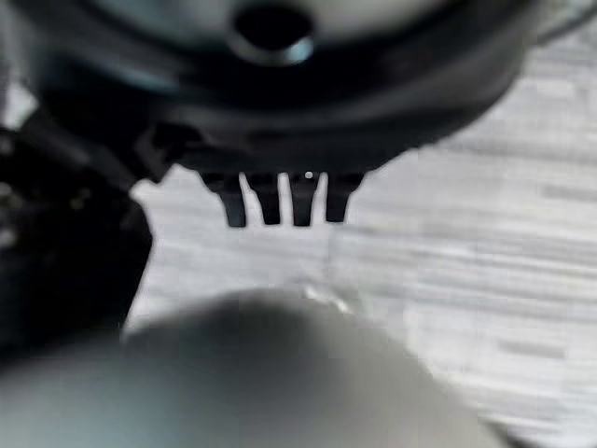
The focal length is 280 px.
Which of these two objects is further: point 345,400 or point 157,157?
point 345,400

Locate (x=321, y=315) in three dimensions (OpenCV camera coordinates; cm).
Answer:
(1.3, 4.5, 15.6)

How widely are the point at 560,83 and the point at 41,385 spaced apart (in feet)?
2.668

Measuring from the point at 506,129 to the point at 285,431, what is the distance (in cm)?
68.5

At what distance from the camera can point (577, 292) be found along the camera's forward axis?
52.9 cm

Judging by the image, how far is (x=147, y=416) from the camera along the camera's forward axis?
0.079 m

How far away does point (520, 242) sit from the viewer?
55.0 centimetres

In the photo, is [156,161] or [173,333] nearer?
[156,161]

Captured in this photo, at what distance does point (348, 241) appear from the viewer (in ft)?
1.990

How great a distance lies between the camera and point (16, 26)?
39 millimetres

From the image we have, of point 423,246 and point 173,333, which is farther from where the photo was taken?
point 423,246

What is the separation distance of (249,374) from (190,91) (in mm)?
87

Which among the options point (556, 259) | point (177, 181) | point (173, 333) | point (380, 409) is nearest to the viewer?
point (173, 333)

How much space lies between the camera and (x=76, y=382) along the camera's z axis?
6.8 centimetres

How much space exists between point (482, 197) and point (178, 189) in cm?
67.9

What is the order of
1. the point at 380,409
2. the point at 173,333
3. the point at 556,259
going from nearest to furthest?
1. the point at 173,333
2. the point at 380,409
3. the point at 556,259

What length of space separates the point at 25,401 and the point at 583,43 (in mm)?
881

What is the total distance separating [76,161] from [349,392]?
0.389ft

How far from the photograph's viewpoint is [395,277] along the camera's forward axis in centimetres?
58.6

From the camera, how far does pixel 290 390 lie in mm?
98

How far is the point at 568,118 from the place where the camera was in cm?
53.8

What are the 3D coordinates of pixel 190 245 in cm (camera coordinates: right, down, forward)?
(-26.0, 3.0, 68.1)

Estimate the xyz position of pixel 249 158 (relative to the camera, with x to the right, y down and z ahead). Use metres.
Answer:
(-0.012, -0.018, 0.069)
